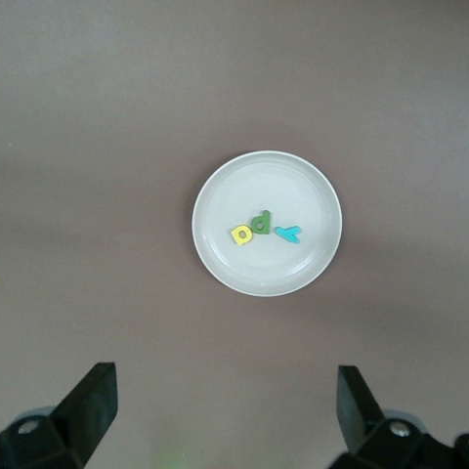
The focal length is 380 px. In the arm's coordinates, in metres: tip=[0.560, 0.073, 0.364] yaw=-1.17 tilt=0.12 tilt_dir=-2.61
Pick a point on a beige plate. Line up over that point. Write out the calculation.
Beige plate: pixel (218, 191)
Going straight down, the gripper lands at: (240, 217)
Gap right in the picture ~ -0.029 m
Gap up in the picture ~ 0.036 m
Picture right, in the arm's axes = (cos(yaw), sin(yaw)) = (cos(-1.17), sin(-1.17)) = (0.390, -0.921)
Picture up, in the arm's axes = (-sin(yaw), cos(yaw)) = (0.921, 0.390)
Move = gap right * picture right + gap up * picture up = -0.029 * (0.390, -0.921) + 0.036 * (0.921, 0.390) = (0.022, 0.041) m
Target = tip + move = (0.560, 0.073) + (0.022, 0.041) = (0.582, 0.114) m
Length of the move = sqrt(0.022**2 + 0.041**2) = 0.047 m
Lined up already (within 0.02 m)? 0.047 >= 0.02, so no
